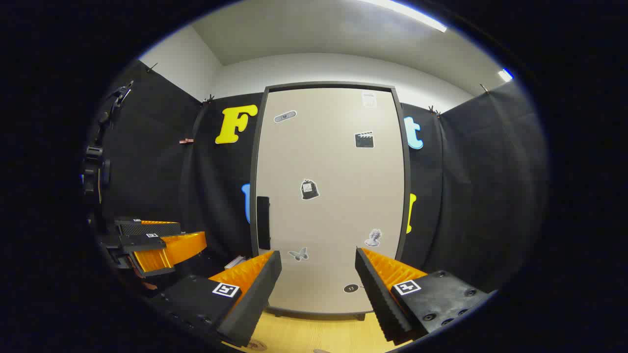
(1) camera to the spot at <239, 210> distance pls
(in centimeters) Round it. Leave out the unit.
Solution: 85
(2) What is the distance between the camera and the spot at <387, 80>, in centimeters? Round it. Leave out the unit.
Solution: 112
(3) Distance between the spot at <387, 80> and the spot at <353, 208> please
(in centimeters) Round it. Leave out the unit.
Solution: 155
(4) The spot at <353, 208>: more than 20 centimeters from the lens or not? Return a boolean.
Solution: true
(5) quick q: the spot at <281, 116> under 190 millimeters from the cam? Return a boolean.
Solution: false
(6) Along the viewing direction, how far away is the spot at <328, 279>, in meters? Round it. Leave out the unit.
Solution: 0.34
